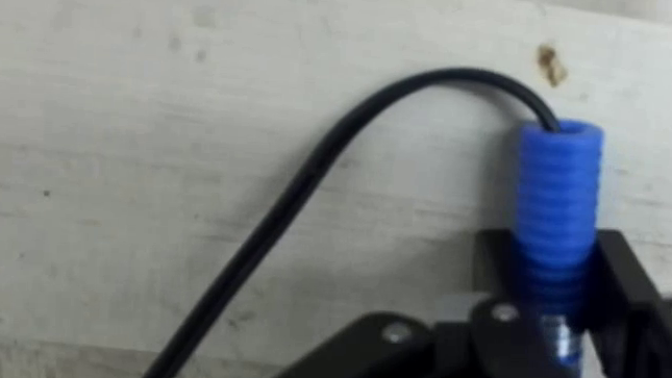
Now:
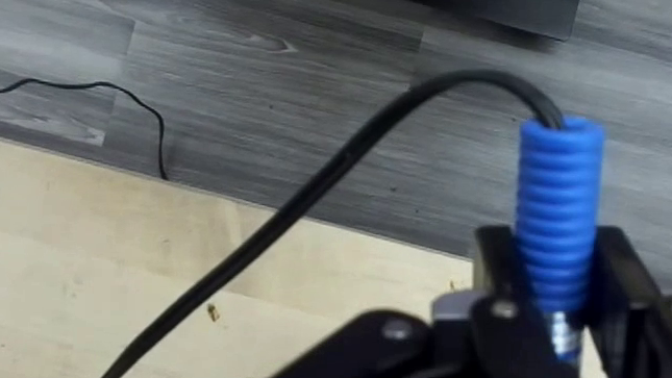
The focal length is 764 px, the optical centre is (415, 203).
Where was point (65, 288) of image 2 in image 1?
[173, 42]
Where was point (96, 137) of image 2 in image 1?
out of view
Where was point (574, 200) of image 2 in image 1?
moved
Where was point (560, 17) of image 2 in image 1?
out of view
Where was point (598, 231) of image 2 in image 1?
on the gripper
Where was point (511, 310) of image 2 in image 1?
on the gripper
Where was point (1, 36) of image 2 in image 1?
out of view
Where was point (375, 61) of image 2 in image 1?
out of view
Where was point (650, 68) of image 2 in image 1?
out of view
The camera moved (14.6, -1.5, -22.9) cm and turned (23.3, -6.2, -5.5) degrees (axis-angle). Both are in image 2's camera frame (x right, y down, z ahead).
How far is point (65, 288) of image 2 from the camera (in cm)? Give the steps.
Match in image 1: (173, 42)
Lens distortion: small
With the camera's turn undone = (173, 42) rotated by (-23.3, 6.2, 5.5) degrees = (265, 339)
Parallax in x = 265 − 65 = 200 px
Pixels from centre = 265 − 415 = -150 px
Depth = (focal length × move right − pixels from centre × move ahead) / parallax = (764 × 14.6 − (-150) × (-22.9)) / 200 = (11154.4 − 3435) / 200 = 7719.4 / 200 = 38.6 cm
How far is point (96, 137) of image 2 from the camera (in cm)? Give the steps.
Match in image 1: out of view, so can't triangulate
Depth ≈ 132.8 cm
